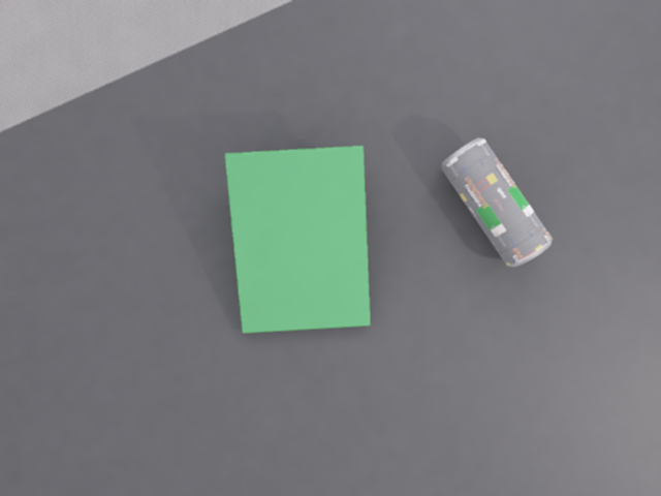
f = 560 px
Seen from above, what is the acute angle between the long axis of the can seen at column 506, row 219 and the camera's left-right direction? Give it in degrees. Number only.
57
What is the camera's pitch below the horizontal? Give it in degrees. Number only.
86
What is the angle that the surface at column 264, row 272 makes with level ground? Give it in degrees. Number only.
18
